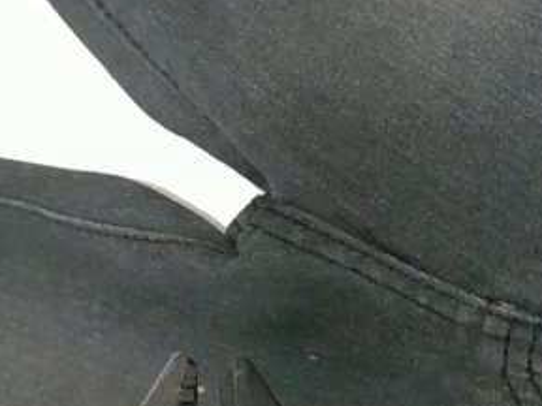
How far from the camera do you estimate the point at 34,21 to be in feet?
0.738

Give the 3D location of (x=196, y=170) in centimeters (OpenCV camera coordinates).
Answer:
(-2.1, -0.9, 21.2)

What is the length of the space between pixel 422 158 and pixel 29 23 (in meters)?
0.124

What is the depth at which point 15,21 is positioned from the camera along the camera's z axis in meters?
0.226

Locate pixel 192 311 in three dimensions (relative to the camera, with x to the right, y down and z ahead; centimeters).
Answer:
(-2.2, 3.1, 20.9)

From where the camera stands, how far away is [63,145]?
8.64 inches

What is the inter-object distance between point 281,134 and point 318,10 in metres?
0.034

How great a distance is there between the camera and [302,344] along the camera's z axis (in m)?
0.205

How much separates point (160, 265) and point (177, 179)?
2.5 cm

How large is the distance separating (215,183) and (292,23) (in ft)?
0.158

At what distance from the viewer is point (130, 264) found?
21.1 centimetres

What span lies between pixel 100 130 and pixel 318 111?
6.4 centimetres

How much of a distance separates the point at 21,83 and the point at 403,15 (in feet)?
0.374

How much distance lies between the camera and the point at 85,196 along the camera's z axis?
215mm

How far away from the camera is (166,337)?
211 mm

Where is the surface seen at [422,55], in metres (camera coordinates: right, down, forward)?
(0.039, -0.037, 0.196)

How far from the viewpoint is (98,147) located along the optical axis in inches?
8.55

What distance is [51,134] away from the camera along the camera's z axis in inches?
8.68
